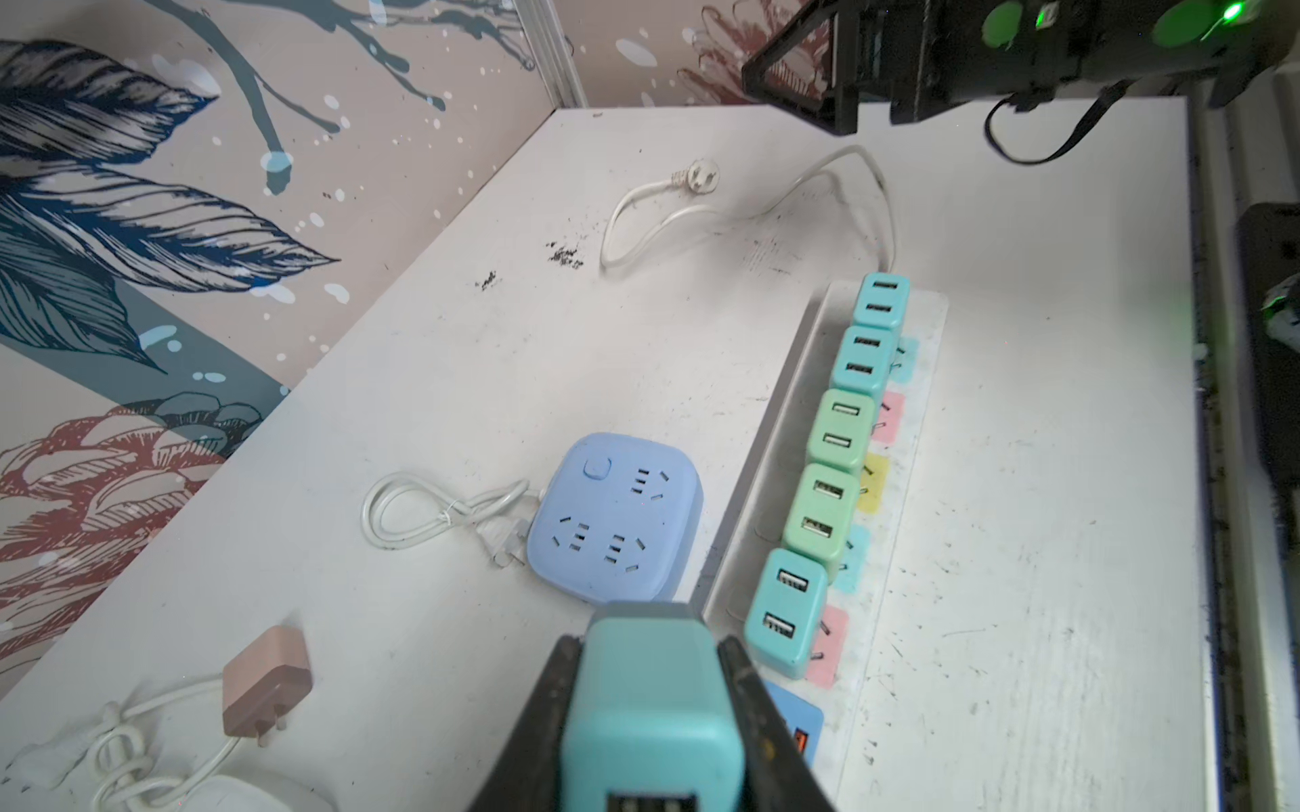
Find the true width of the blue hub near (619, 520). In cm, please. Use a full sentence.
The real-world width of the blue hub near (619, 520) is close to 10 cm.
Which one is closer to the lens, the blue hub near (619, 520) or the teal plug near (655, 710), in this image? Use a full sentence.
Of the blue hub near (619, 520) and the teal plug near (655, 710), the camera is closer to the teal plug.
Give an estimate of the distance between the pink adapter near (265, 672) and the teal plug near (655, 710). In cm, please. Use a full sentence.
distance from the pink adapter near (265, 672) to the teal plug near (655, 710) is roughly 36 cm
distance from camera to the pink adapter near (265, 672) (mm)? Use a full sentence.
The pink adapter near (265, 672) sits 292 mm from the camera.
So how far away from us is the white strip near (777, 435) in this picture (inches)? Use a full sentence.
Seen from the camera, the white strip near (777, 435) lies at a depth of 11 in.
